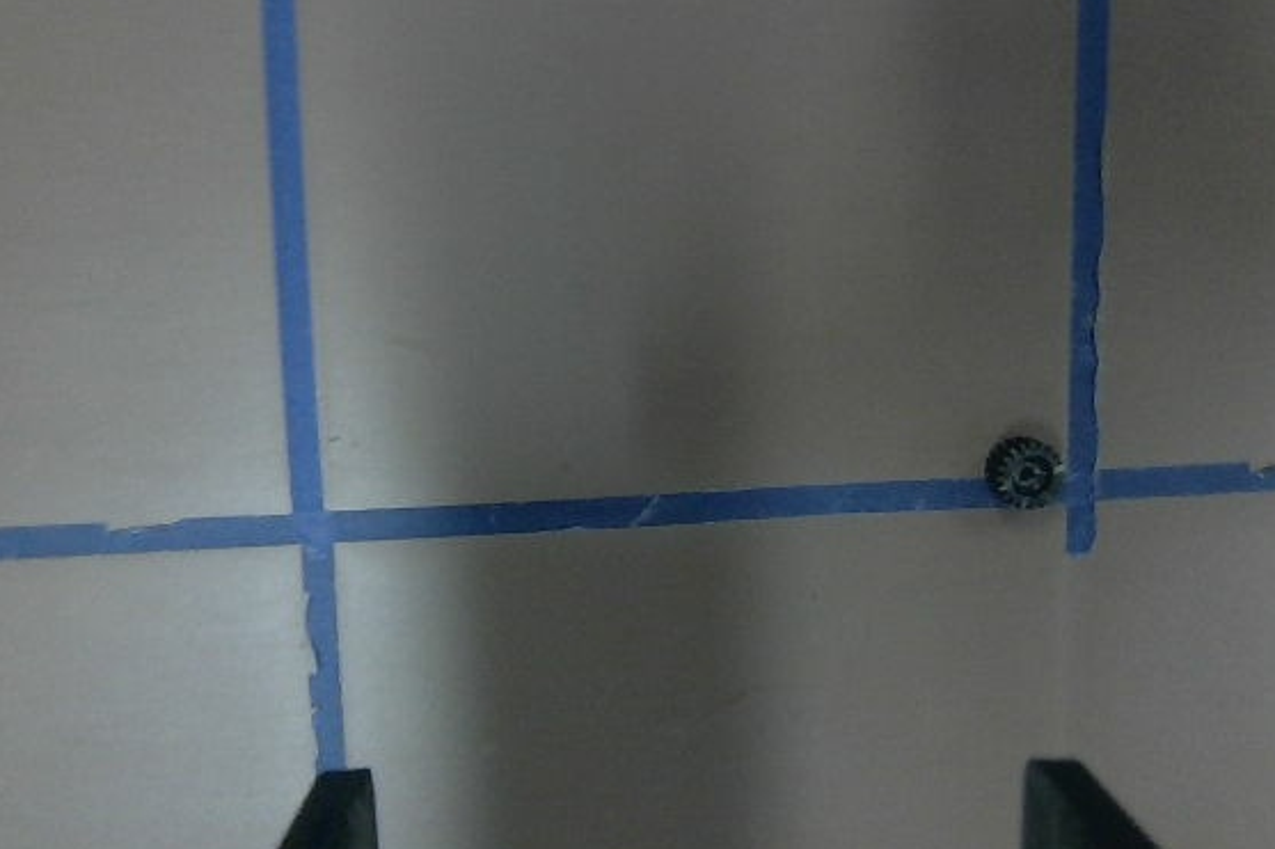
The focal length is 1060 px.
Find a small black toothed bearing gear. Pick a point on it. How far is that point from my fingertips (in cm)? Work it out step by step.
Where the fingertips would meet: at (692, 787), depth ≈ 16.0 cm
Small black toothed bearing gear: at (1024, 465), depth ≈ 33.1 cm
Forward = object depth - fingertip depth = 33.1 - 16.0 = 17.1 cm
Right of the fingertips ≈ 11.7 cm
Down from the fingertips ≈ -3.9 cm
Straight-line distance = √(forward² + right² + down²) = √(17.1² + 11.7² + (-3.9)²) = 21.1 cm
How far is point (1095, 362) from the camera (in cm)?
33.5
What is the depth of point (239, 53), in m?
0.315
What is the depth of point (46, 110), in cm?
31.5
